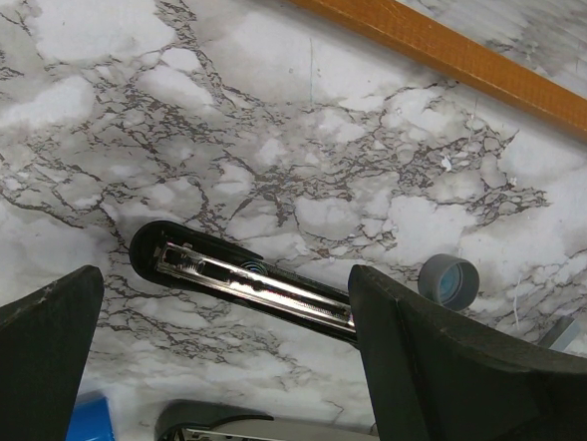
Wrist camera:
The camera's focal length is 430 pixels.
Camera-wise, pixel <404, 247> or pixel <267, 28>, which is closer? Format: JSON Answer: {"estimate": "pixel <267, 28>"}
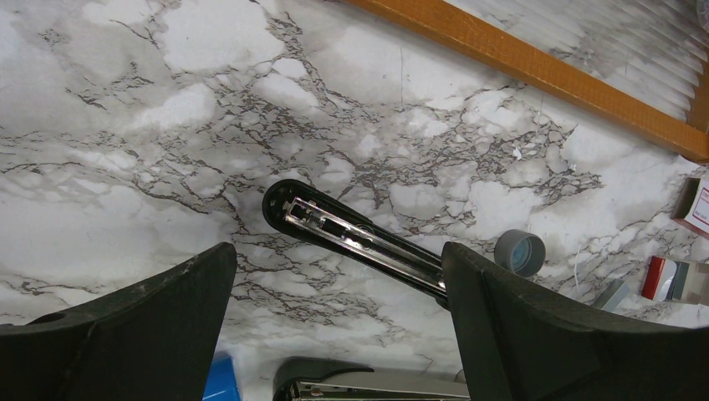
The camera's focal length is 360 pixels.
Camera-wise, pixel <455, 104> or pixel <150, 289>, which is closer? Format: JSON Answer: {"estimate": "pixel <150, 289>"}
